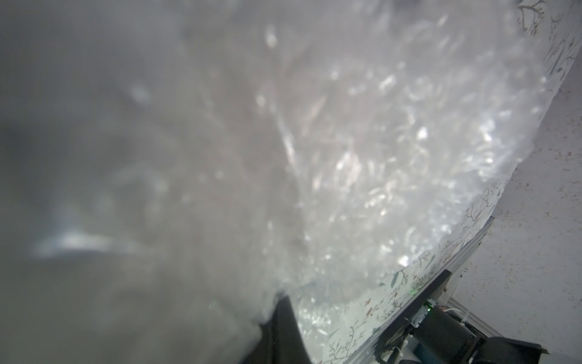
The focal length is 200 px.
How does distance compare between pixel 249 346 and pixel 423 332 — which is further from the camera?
pixel 423 332

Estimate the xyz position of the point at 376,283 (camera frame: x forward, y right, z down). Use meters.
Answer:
(0.164, 0.079, 0.078)

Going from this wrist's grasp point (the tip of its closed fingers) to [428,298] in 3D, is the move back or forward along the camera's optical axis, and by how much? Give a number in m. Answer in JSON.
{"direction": "forward", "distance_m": 0.225}

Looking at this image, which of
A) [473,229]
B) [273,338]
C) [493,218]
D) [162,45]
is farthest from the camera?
[493,218]

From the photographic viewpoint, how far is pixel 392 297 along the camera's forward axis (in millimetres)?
245

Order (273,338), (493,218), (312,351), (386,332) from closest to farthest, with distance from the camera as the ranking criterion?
(273,338) → (312,351) → (386,332) → (493,218)

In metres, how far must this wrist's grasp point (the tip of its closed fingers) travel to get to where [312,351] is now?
0.116

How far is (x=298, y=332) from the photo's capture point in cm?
6.6

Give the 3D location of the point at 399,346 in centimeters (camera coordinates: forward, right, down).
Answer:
(31.4, 18.6, 24.1)

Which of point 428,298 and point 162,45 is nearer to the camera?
point 162,45

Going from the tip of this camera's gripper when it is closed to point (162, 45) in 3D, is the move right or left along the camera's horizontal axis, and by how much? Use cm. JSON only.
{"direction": "left", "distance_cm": 2.6}

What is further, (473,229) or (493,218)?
(493,218)

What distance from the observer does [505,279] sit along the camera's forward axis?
1.596 feet

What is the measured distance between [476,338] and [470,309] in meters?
0.378

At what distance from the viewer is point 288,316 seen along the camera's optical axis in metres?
0.072

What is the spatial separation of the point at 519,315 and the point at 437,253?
0.452m

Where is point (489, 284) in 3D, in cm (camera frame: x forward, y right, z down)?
(51.6, 53.6, 24.9)

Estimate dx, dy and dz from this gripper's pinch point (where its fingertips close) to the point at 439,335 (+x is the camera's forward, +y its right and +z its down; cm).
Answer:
(21.6, 24.6, 17.3)

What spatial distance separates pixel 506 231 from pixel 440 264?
0.960ft

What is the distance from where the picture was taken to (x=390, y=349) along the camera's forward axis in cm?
30.7

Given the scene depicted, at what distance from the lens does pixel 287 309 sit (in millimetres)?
75

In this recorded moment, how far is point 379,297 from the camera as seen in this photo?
0.724 feet

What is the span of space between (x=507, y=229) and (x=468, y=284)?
19.3 cm

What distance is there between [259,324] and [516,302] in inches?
29.05

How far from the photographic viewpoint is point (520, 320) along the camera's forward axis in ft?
1.592

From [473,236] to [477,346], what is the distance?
0.596 ft

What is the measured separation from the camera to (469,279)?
1.805ft
